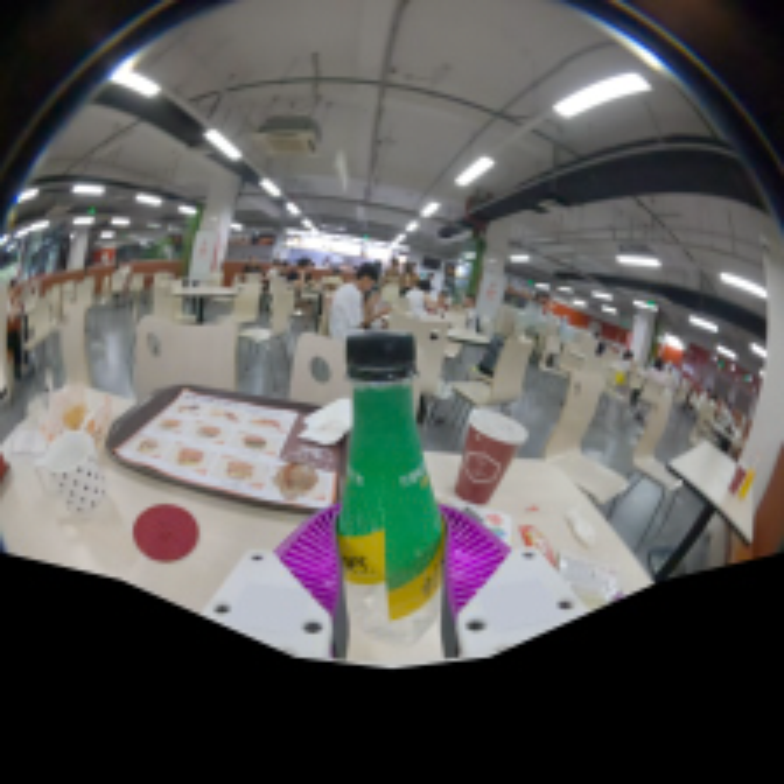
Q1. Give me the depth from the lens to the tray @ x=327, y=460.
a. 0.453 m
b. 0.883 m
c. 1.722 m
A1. a

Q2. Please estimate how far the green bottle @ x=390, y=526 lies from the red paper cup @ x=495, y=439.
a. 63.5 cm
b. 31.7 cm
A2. b

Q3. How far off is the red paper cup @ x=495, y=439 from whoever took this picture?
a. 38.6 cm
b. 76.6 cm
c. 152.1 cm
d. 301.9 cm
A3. a

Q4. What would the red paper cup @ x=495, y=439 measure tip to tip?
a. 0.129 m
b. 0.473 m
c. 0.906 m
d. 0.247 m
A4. a

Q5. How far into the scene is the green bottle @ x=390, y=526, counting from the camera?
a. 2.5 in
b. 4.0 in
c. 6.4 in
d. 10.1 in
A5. b

